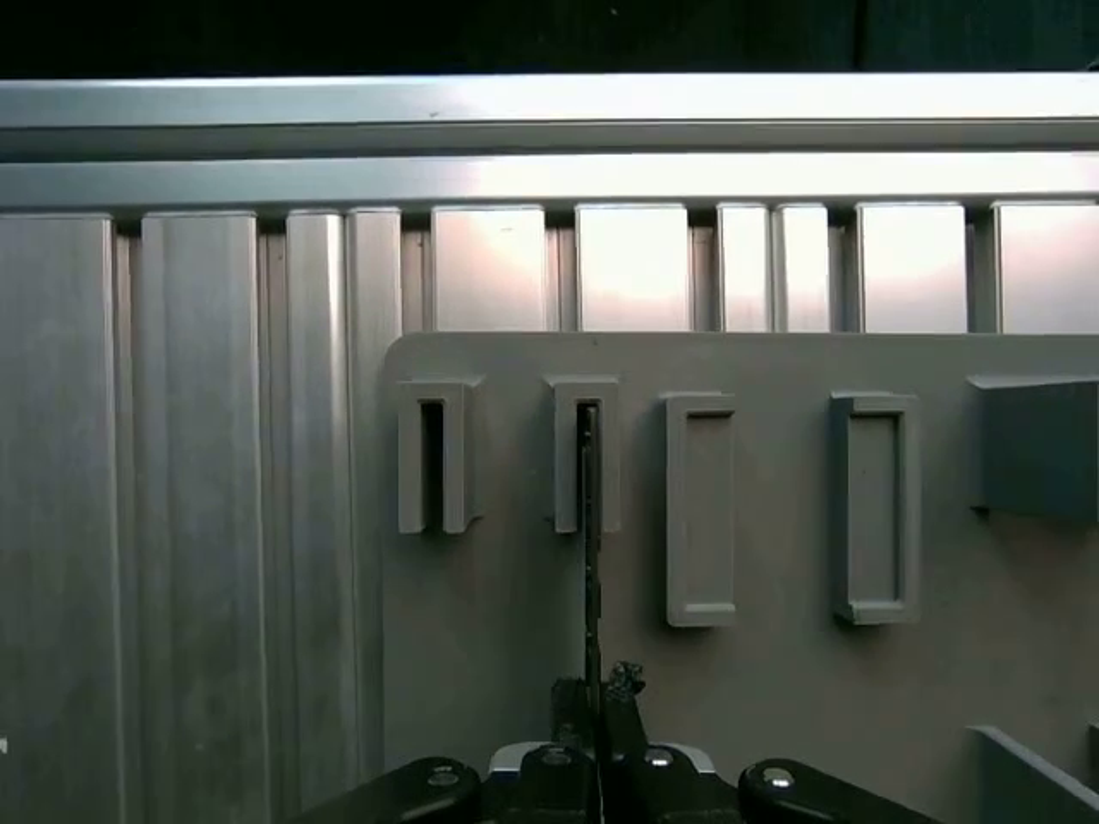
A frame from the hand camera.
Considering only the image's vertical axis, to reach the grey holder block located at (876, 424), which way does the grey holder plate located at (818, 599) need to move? up
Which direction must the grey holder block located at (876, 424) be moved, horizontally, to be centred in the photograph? left
